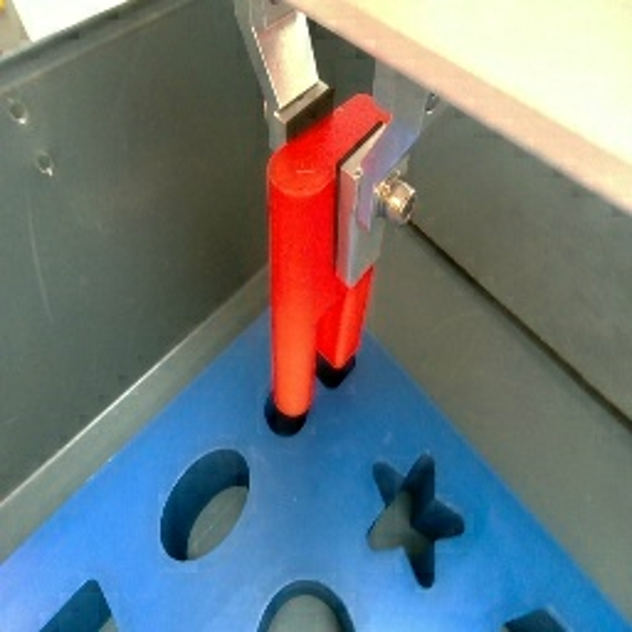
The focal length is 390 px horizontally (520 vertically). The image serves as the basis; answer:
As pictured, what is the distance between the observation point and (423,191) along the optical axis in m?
0.315

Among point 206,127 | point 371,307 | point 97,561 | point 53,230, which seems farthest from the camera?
point 371,307

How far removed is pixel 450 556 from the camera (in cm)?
17.2

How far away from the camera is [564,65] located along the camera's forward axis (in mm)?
62

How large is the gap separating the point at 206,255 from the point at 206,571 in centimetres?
15.3

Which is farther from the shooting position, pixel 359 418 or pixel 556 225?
pixel 556 225

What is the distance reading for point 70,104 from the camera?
184mm

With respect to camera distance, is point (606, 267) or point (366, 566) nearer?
point (366, 566)

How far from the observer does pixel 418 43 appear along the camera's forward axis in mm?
71

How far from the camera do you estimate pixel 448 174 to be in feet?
0.994

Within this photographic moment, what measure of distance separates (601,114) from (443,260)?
262 millimetres

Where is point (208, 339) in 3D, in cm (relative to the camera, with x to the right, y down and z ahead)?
(-7.2, 1.3, 27.5)

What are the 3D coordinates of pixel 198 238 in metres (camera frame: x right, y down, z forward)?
(-0.073, -0.039, 0.256)

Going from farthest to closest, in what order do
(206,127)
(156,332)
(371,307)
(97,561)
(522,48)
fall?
(371,307)
(156,332)
(206,127)
(97,561)
(522,48)

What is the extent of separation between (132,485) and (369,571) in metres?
0.114

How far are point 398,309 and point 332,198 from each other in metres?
0.182

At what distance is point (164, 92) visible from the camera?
0.692 ft

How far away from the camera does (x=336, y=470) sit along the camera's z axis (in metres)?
0.188

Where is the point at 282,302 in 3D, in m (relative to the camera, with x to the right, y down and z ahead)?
(-0.010, -0.004, 0.142)

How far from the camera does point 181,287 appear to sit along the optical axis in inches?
10.26

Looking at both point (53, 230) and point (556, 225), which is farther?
point (556, 225)

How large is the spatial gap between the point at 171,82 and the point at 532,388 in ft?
0.893

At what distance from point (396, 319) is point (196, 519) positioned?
0.554ft
